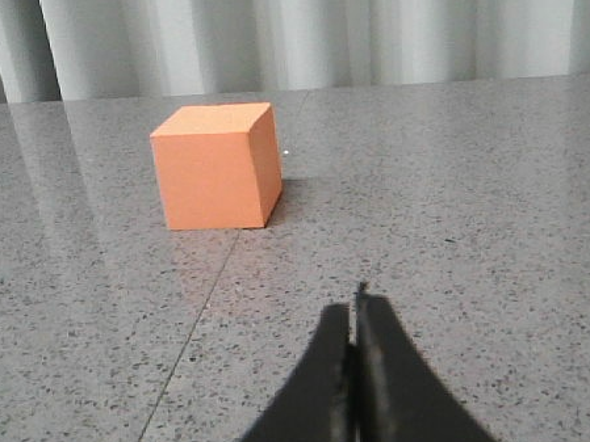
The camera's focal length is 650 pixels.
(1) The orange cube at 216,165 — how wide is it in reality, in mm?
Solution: 81 mm
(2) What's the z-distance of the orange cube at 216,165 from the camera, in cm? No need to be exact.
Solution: 38 cm
